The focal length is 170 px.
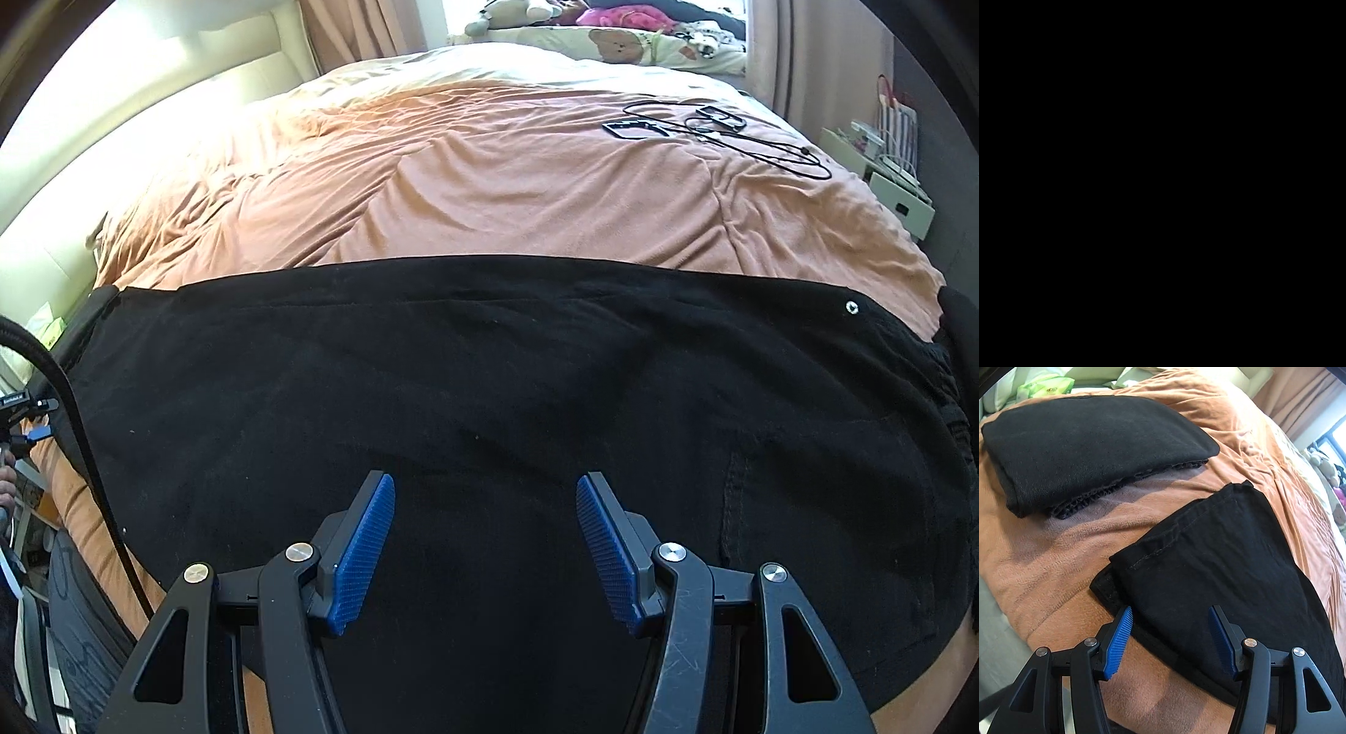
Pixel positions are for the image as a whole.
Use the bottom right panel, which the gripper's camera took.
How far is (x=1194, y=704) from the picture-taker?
3.97 inches

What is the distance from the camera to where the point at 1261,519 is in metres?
0.225

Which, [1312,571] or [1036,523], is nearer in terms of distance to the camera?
[1036,523]

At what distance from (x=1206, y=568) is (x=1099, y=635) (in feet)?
0.363

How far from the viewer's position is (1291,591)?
0.684ft

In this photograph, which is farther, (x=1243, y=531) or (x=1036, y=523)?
(x=1243, y=531)

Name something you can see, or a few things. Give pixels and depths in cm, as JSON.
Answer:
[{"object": "orange cover", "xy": [1054, 570], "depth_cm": 10.9}]

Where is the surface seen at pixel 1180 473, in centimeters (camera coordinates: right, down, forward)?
(2.5, -10.9, 22.9)

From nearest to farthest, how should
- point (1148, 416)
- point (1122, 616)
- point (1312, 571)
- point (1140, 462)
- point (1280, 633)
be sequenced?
point (1122, 616), point (1140, 462), point (1280, 633), point (1148, 416), point (1312, 571)

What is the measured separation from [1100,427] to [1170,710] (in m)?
0.265

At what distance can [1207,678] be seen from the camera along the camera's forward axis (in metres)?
0.113

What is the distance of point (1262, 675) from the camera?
0.046 meters

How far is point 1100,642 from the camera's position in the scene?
0.239 ft

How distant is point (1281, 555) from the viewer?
231 mm

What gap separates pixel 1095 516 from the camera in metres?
0.144

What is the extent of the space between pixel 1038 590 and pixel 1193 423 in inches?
12.42

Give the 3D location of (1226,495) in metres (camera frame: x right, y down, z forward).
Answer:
(0.083, -0.073, 0.211)

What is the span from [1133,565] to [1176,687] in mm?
102
